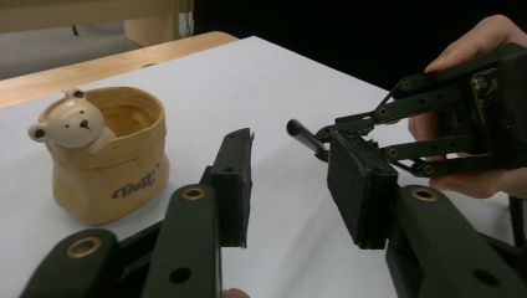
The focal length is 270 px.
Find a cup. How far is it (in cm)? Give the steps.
Position in the image: (108, 168)
Opposite edges: (52, 171), (165, 125)
Size in pixels = √((165 - 52)² + (171 - 125)²) = 122 px
Physical size ≈ 8.1 cm
Distance from the camera = focal length · physical size / size in pixels = 270 · 8.1 / 122 = 17.9 cm
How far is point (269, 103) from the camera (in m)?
0.386
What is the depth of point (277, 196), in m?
0.259
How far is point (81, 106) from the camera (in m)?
0.149
